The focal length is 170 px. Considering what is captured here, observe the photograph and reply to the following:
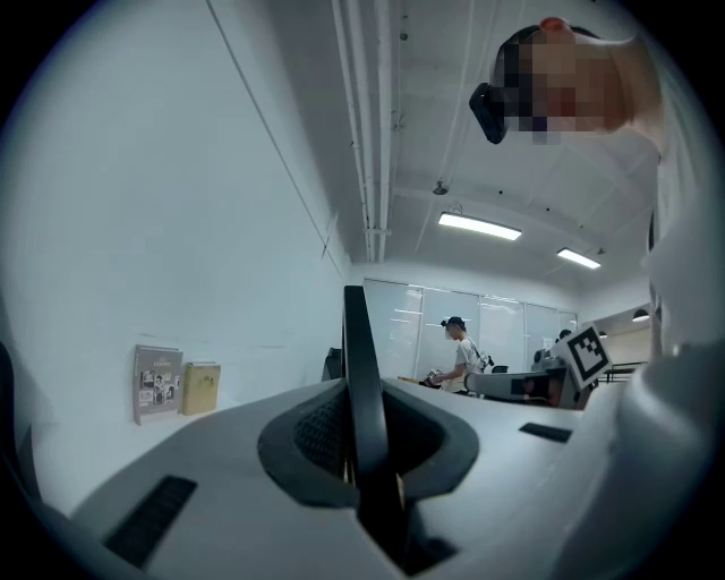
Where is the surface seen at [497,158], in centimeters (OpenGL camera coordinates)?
(191.6, 188.0, -164.7)

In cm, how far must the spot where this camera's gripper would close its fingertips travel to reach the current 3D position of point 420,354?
287.4

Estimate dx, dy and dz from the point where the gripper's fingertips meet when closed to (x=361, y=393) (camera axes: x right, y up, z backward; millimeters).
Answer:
(-8, 5, 35)

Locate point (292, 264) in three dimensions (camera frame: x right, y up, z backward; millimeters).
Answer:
(-526, 208, -1252)

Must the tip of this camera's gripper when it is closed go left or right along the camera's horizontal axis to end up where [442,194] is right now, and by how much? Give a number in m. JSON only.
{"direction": "right", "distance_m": 0.866}

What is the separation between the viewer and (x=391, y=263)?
3123 mm

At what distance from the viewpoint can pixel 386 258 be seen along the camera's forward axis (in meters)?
3.152

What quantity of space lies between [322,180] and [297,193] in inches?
20.10

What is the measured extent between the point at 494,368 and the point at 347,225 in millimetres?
3310

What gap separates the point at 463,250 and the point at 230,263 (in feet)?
11.814

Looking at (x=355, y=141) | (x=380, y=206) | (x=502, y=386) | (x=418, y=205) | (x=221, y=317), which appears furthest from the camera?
(x=418, y=205)

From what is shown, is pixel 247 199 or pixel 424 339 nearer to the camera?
pixel 247 199

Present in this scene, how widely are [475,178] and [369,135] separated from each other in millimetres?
2034

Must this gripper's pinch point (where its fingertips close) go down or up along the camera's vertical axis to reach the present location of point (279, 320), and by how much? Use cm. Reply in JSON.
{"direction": "down", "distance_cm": 15.1}

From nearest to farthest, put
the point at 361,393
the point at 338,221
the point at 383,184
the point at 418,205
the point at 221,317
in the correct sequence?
the point at 361,393, the point at 221,317, the point at 383,184, the point at 338,221, the point at 418,205

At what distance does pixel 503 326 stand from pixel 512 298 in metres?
0.625

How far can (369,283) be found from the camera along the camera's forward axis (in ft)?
10.139

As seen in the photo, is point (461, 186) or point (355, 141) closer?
point (355, 141)

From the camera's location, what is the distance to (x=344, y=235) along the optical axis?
99.77 inches

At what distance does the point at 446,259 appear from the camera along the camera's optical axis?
119.31 inches

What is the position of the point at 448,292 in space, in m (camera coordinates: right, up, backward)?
(1.552, -0.023, -2.877)

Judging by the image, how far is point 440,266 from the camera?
301.4 cm

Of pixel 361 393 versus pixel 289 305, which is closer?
pixel 361 393

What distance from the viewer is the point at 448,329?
1.963 meters

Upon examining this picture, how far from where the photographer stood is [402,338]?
9.010 ft

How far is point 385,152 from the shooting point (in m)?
1.216

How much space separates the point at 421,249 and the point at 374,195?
1748 mm
